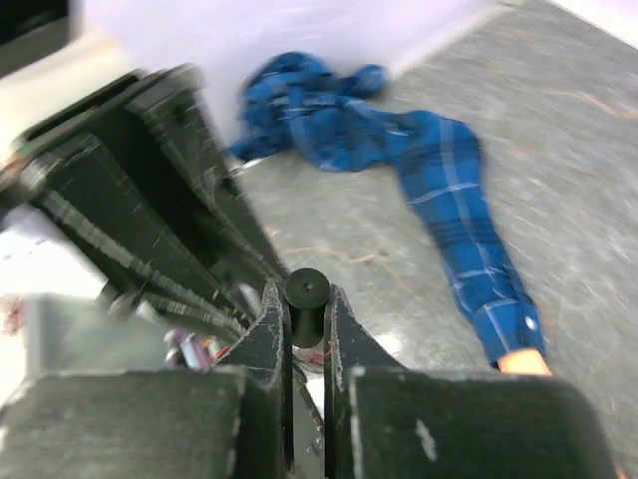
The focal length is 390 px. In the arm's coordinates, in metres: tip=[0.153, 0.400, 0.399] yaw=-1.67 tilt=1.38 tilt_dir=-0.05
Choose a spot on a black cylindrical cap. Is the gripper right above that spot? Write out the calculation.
Black cylindrical cap: pixel (306, 288)
Spot straight below the gripper: (312, 294)
Error right in the image ≈ 0.004 m
Error up in the image ≈ -0.008 m
Image right, in the arm's axes = (cos(yaw), sin(yaw)) = (cos(-1.67), sin(-1.67)) = (-0.099, -0.995)
Image up, in the arm's axes = (-sin(yaw), cos(yaw)) = (0.995, -0.099)
Move = error right × image right + error up × image up = 0.004 × (-0.099, -0.995) + (-0.008) × (0.995, -0.099) = (-0.008, -0.003) m
New position = tip + move = (0.153, 0.400) + (-0.008, -0.003) = (0.145, 0.397) m
Length of the move = √((-0.008)² + (-0.003)²) = 0.009 m
Lined up (within 0.02 m)? 0.009 < 0.02, so yes
